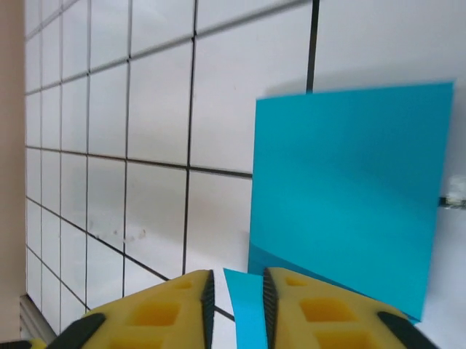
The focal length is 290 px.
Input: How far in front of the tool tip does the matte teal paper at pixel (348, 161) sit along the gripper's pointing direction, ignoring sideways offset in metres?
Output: approx. 0.060 metres
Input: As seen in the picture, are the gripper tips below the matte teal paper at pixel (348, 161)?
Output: yes
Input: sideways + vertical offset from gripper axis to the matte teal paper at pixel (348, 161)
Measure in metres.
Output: right 0.054 metres / up 0.017 metres
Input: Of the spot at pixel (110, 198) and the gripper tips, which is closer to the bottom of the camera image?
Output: the gripper tips
